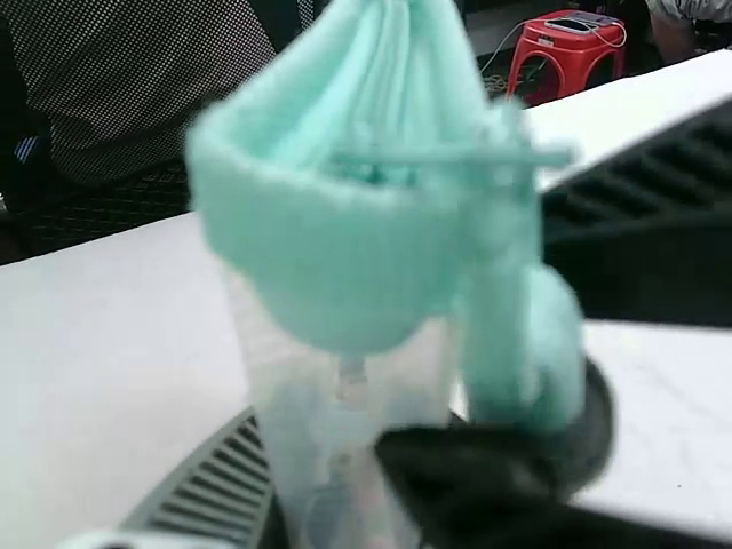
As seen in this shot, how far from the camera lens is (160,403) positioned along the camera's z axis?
26.9 cm

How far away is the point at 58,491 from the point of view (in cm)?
23.5

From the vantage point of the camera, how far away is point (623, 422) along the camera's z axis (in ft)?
0.83

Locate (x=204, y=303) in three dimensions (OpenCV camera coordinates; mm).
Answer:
(-102, 18, 326)

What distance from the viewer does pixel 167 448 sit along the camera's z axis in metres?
0.25

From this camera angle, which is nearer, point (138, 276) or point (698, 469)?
point (698, 469)

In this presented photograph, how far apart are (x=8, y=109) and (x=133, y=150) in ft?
0.44

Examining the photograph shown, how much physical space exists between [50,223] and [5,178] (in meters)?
0.07

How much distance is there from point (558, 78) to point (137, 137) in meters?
1.28

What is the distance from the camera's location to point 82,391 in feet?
0.91

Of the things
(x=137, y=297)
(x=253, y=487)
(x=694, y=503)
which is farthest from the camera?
(x=137, y=297)

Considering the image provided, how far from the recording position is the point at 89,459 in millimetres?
246

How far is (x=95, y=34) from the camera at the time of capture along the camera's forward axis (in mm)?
554

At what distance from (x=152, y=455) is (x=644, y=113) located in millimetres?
508

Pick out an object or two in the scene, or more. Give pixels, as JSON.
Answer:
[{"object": "pouch", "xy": [344, 253]}]

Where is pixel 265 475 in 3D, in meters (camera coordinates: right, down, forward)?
(-0.017, 0.034, 0.089)

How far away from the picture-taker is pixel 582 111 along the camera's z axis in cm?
51.2

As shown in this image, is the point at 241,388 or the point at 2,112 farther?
the point at 2,112
